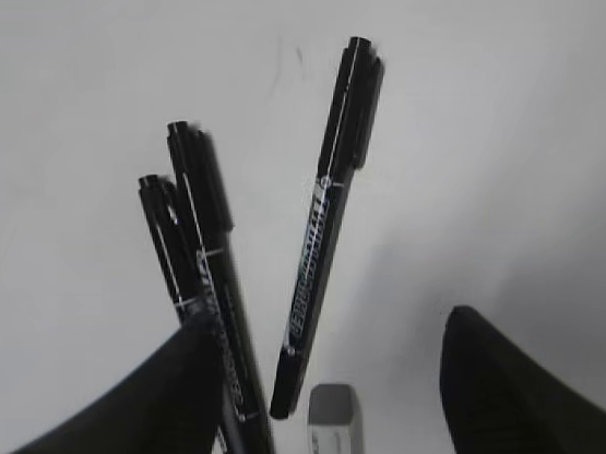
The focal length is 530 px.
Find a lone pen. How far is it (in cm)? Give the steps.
Location: (320, 226)
Edge pixels: (284, 418), (368, 41)
Size in the image = √((368 − 284)² + (418 − 41)²) = 386 px
Actual size ≈ 13.7 cm
Distance from the camera = focal length × actual size ÷ size in the image = 530 × 13.7 ÷ 386 = 18.8 cm
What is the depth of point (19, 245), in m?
0.222
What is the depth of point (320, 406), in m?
0.194
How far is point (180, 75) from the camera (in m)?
0.200
